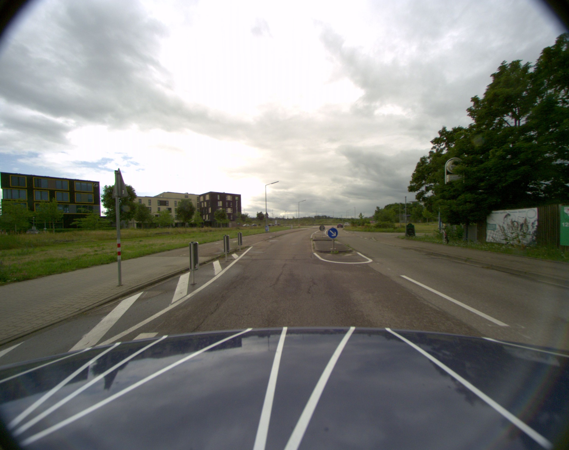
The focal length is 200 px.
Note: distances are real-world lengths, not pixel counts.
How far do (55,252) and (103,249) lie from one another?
2.47 metres

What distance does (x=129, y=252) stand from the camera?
1246cm

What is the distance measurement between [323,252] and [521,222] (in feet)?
29.7

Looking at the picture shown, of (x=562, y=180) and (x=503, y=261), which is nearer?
(x=503, y=261)

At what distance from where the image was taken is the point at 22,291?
5.19 meters

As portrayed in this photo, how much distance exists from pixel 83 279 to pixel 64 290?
1197 mm

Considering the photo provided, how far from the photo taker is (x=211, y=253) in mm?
11266

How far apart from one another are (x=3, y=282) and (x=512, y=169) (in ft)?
63.1

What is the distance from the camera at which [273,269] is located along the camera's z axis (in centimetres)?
733

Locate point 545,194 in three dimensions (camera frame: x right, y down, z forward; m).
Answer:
(12.81, -1.61, 9.85)

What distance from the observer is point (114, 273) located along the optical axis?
23.0 ft

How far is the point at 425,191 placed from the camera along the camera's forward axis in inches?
853

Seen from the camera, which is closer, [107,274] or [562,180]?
[107,274]

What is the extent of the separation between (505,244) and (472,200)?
2.60 metres

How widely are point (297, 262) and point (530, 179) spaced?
38.5 ft

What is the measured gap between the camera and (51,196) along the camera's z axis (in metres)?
55.9

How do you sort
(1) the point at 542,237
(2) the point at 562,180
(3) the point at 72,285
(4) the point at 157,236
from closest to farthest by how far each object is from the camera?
(3) the point at 72,285
(1) the point at 542,237
(2) the point at 562,180
(4) the point at 157,236

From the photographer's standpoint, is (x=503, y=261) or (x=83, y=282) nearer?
(x=83, y=282)

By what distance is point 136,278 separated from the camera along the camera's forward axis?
6320 mm

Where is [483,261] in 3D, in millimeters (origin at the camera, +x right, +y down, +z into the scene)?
(7730, 1341, 7817)

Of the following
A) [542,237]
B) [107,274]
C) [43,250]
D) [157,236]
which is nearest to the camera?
[107,274]

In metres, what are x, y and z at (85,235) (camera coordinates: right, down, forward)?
(-23.65, 0.97, 23.64)

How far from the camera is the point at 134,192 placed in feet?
84.6
